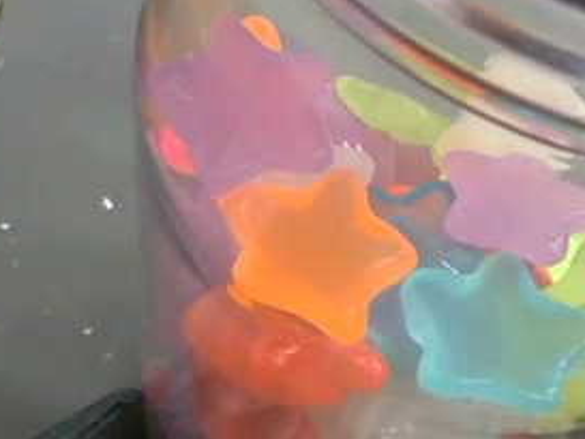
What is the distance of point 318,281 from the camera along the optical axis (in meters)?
0.079

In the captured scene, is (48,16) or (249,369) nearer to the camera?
(249,369)

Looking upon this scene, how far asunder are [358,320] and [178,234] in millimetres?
23

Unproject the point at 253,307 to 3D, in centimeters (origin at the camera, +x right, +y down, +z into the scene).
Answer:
(-0.4, 0.9, 8.4)

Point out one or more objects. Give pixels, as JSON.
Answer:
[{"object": "clear jar", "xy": [391, 324]}]

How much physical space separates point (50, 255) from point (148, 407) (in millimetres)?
45

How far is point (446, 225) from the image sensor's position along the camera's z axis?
0.248 feet

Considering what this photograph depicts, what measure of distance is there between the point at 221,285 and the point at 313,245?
0.48 inches

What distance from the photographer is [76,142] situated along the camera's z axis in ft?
0.619

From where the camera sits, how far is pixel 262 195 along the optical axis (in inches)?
3.22

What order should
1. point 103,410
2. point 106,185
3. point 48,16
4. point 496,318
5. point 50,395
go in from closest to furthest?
point 496,318 < point 103,410 < point 50,395 < point 106,185 < point 48,16

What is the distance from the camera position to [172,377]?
0.108m

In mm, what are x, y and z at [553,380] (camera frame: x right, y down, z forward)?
(26, 16, 81)

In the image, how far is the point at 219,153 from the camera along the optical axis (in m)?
0.084

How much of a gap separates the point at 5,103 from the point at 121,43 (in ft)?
0.104

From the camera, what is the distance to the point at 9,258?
6.70 inches

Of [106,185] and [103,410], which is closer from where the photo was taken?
[103,410]

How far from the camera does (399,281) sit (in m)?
0.078
